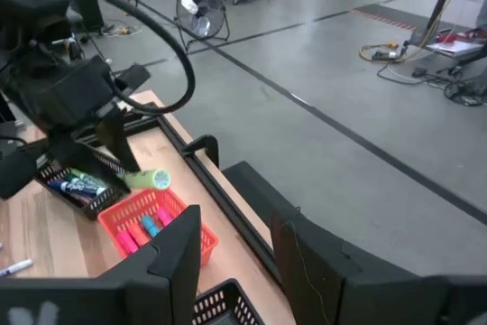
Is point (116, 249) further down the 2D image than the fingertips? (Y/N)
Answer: Y.
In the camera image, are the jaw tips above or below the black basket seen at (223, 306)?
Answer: Above.
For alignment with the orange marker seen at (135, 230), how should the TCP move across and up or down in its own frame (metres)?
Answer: 0.123 left and 0.202 down
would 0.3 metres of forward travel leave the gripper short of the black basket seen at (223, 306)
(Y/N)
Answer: N.
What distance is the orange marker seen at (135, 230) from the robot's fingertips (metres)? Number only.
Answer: 0.376
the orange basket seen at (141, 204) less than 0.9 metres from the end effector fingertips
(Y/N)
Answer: Y.
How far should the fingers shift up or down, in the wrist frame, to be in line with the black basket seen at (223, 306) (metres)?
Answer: 0.239 down
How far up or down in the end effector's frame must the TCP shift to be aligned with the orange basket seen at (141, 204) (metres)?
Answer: 0.171 down
